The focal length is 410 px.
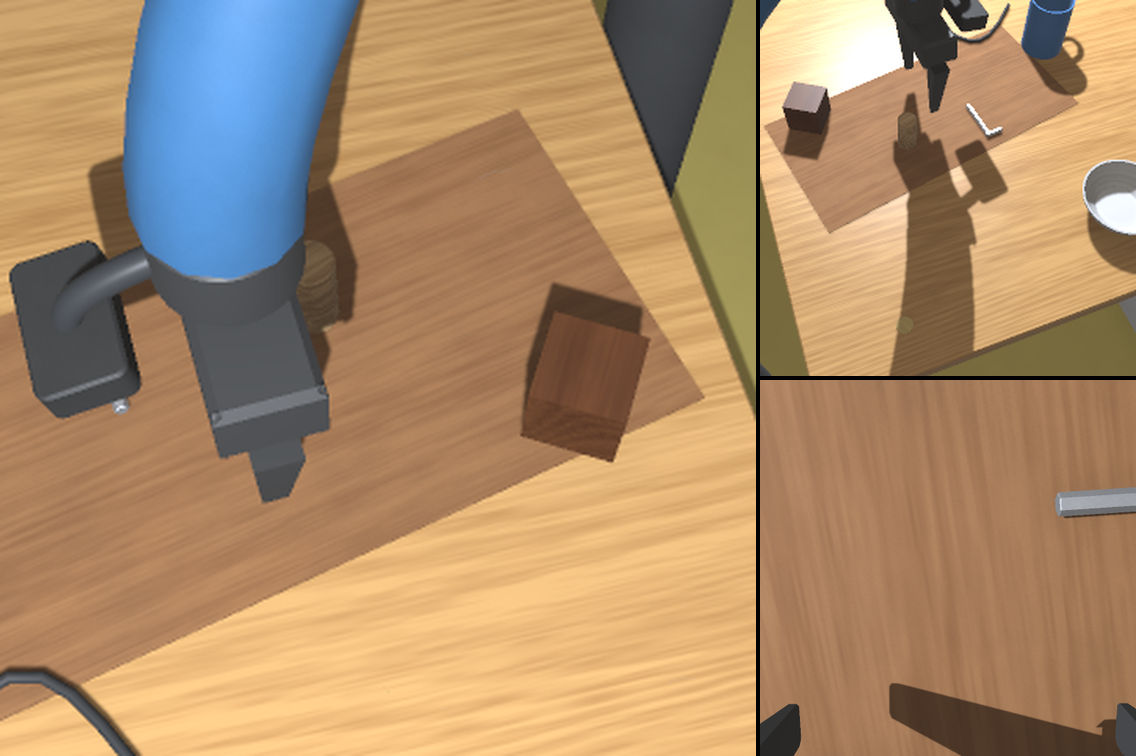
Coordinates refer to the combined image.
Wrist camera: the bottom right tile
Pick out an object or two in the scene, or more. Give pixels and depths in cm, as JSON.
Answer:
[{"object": "hex key", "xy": [1134, 499], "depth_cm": 14.0}]

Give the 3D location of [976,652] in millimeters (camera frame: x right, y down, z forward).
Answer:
(11, 32, 155)

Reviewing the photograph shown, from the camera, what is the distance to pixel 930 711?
0.519 feet

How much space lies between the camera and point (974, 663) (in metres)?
0.156

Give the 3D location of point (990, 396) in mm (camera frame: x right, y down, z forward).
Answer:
(15, -60, 143)

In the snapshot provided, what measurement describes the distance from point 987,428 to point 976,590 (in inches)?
2.27

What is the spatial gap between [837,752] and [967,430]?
0.130 metres

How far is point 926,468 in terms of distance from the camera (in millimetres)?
146

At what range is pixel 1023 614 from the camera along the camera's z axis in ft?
0.502

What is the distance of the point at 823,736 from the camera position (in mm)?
160

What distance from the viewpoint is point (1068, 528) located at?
149 mm

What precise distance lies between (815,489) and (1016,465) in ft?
0.235

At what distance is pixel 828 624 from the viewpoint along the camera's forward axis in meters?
0.154

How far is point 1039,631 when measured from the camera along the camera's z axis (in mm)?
154

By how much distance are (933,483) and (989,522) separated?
0.96 inches
